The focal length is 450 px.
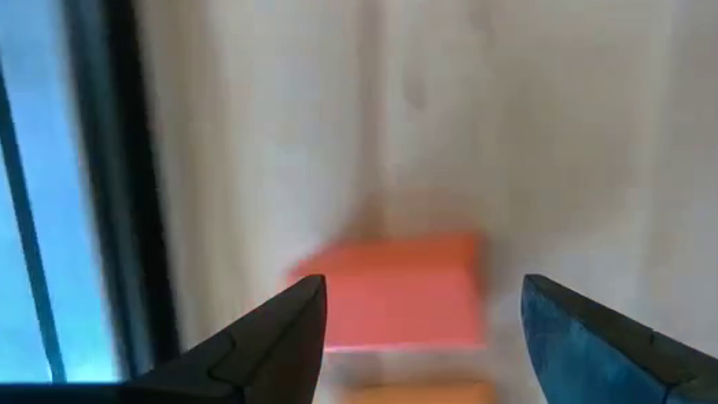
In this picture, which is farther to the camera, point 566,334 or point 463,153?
point 463,153

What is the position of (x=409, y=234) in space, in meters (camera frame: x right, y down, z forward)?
(0.019, 0.012, 0.164)

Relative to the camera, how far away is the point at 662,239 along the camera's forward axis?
0.134 metres

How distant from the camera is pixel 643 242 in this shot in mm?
137

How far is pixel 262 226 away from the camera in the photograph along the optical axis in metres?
0.185

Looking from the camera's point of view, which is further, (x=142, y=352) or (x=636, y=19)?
(x=142, y=352)

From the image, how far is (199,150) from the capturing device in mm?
187

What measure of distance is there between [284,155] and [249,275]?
0.183 ft

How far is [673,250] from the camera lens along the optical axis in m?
0.134

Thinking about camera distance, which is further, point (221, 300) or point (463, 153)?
point (221, 300)

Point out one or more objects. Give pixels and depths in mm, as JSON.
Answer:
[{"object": "red block", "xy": [393, 292], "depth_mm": 144}]

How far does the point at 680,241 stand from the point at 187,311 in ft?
0.655

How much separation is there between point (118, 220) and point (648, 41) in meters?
0.200

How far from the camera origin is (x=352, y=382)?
186 millimetres

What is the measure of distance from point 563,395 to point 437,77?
104mm

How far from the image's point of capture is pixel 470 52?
14.3 centimetres

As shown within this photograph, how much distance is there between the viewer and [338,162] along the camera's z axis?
0.548ft

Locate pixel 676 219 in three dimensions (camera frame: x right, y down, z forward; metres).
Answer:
(0.099, 0.005, 0.132)
